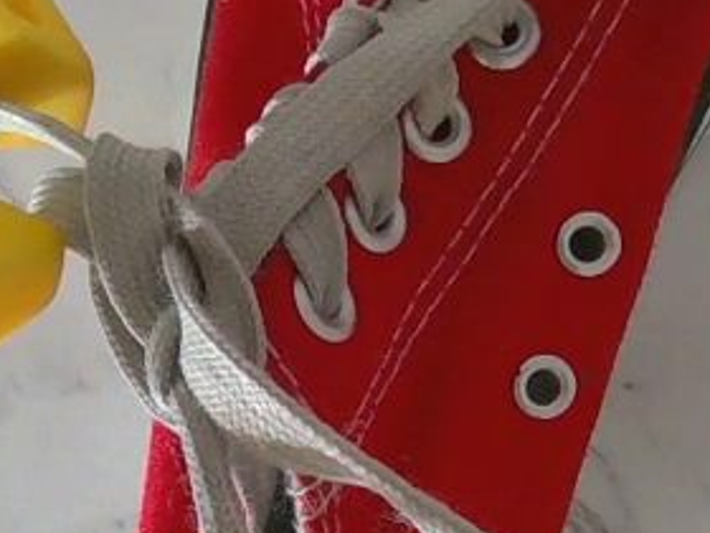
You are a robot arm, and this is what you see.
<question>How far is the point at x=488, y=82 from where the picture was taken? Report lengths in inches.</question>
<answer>5.3 inches</answer>
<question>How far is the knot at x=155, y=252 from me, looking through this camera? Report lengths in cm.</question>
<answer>11.4 centimetres</answer>
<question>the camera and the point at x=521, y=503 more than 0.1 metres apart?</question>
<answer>yes</answer>
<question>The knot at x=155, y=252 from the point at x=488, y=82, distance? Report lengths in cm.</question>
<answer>5.0 centimetres</answer>
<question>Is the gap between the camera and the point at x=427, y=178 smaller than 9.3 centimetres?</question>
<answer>no</answer>
